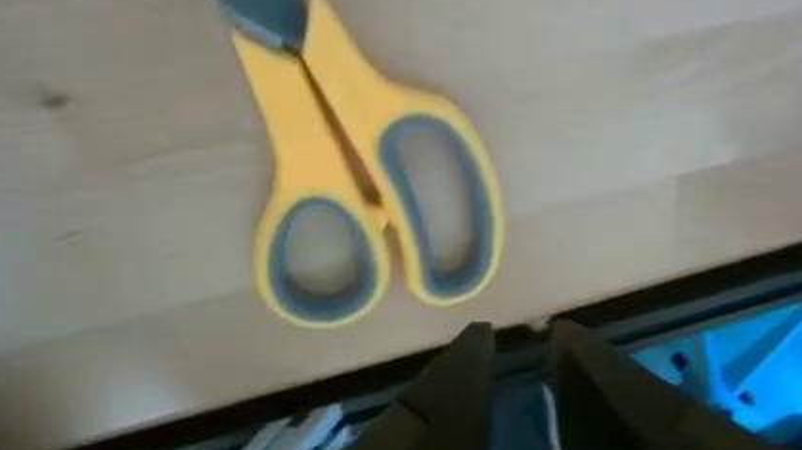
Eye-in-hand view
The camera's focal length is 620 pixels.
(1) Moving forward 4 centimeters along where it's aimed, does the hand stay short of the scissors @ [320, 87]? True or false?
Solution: True.
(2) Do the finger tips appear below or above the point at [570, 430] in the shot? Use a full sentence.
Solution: The finger tips appear above the point at [570, 430] in the shot.
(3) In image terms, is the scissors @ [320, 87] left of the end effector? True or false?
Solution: True.
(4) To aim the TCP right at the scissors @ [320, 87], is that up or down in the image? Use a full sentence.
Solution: To point straight at the scissors @ [320, 87], the robot's hand shifts in its camera picture up.
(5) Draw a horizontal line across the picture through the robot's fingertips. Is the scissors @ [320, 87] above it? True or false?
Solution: True.
